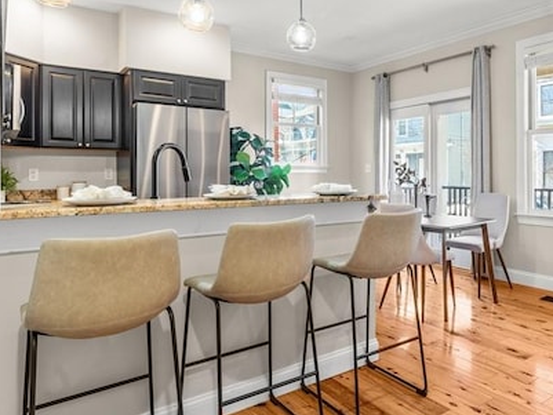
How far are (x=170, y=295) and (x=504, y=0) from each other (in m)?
3.98

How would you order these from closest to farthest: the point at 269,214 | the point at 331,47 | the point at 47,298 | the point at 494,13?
the point at 47,298
the point at 269,214
the point at 494,13
the point at 331,47

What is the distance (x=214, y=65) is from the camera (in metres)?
4.79

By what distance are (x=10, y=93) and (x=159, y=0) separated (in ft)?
4.96

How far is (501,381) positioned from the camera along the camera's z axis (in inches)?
93.3

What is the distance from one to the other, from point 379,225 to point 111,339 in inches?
50.5

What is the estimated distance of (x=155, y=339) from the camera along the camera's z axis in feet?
6.85

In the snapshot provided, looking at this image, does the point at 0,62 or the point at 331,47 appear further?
the point at 331,47

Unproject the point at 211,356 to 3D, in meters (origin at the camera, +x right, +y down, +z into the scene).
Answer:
(-0.30, 0.72, 2.23)

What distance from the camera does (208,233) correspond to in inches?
85.8

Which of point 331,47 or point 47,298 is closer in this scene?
point 47,298

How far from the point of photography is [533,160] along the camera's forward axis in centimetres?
402

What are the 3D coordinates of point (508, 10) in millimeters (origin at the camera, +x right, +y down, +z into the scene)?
(2303, -1966, 3941)

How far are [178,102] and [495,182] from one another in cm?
344

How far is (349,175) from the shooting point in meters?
6.48

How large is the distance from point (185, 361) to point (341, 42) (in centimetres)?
433

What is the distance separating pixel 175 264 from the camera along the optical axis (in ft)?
5.51

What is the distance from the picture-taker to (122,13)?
446cm

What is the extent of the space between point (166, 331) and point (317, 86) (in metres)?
4.69

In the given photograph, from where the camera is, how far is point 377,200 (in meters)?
2.71

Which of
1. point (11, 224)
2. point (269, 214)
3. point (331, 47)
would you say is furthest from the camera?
point (331, 47)

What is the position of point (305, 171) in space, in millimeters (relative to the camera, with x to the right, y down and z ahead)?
(423, -508, 6045)

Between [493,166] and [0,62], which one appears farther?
[493,166]
